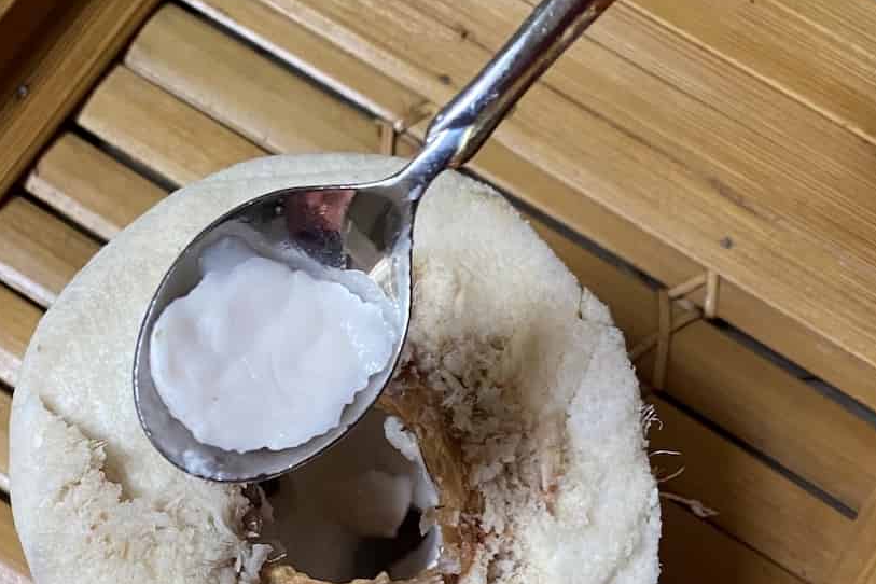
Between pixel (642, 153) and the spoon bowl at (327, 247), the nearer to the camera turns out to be the spoon bowl at (327, 247).
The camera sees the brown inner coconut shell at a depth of 36.2 centimeters.
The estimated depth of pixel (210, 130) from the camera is 43.0 centimeters.
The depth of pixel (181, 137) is 42.9 centimeters.
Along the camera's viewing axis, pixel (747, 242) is 41.7 centimeters out.
